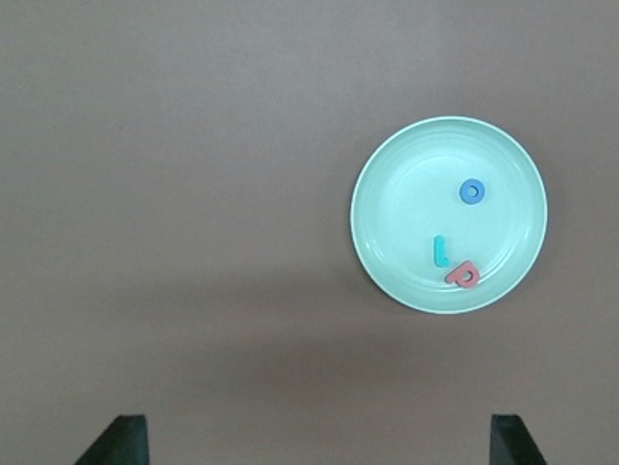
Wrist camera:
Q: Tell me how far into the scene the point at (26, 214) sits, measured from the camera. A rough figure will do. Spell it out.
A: fifty-nine centimetres
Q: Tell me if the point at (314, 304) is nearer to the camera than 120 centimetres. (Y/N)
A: Y
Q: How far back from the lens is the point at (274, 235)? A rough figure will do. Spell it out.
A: fifty-nine centimetres
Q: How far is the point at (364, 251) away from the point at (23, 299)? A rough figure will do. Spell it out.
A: thirty-four centimetres
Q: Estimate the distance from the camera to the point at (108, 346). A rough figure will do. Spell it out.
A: sixty-one centimetres
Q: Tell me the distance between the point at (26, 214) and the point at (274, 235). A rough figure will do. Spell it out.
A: twenty-four centimetres
